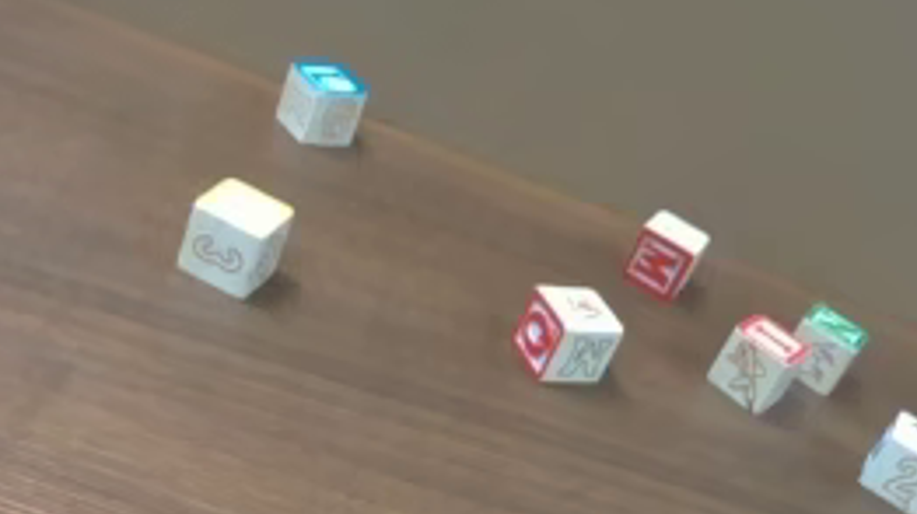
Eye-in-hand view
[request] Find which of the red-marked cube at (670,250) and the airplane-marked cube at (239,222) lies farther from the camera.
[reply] the red-marked cube
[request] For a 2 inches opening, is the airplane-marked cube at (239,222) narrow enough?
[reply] yes
